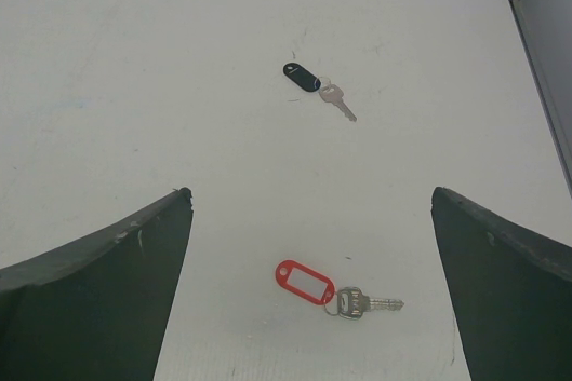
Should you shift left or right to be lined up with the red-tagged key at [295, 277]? With respect to the fingers, the red-tagged key at [295, 277] is located on the left.
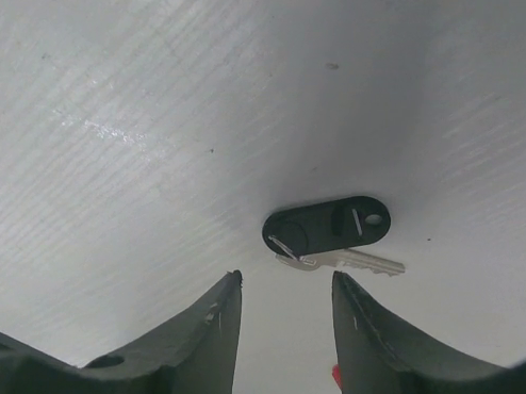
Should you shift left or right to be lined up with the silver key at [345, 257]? With respect to the fingers, the silver key at [345, 257] is located on the right.
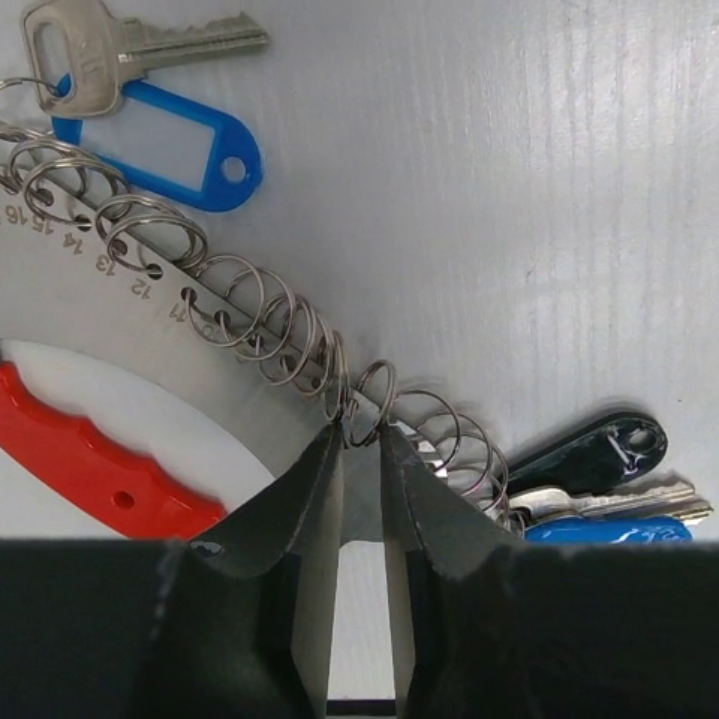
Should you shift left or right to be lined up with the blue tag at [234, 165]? With respect to the fingers, the blue tag at [234, 165] is located on the left.
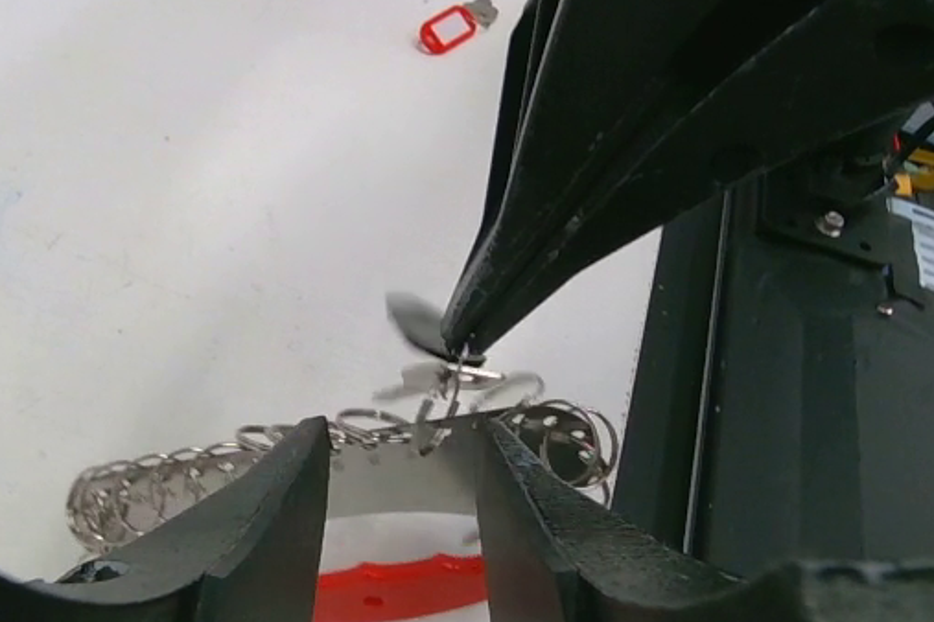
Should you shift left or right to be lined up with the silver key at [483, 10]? With respect to the fingers, the silver key at [483, 10] is located on the right.
